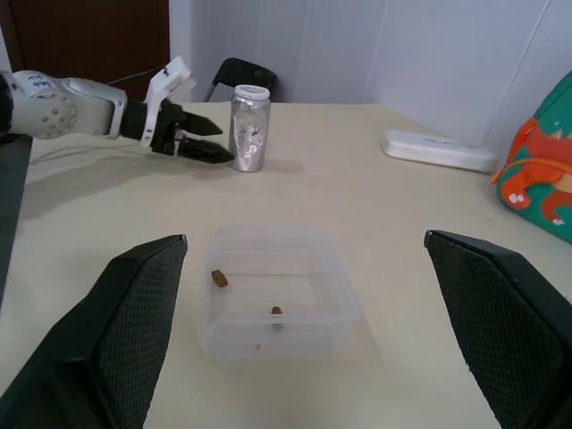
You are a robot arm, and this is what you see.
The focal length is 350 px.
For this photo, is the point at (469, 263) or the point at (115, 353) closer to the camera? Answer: point at (115, 353)
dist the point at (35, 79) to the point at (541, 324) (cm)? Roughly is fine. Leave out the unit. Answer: 44
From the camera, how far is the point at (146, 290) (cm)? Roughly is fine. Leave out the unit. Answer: 7
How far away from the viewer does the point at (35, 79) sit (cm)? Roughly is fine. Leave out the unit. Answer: 35
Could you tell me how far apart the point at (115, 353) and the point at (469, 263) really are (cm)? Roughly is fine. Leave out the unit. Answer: 8
